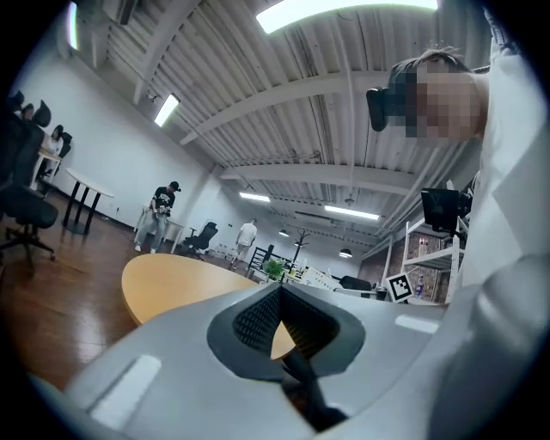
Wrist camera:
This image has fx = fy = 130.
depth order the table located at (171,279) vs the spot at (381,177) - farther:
The spot at (381,177)
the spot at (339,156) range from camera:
2.17 m
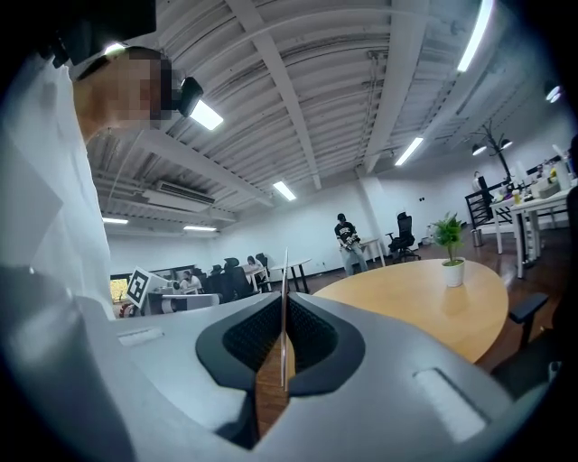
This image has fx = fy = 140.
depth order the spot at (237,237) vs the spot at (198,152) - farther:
The spot at (237,237)
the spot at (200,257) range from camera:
5.30 m
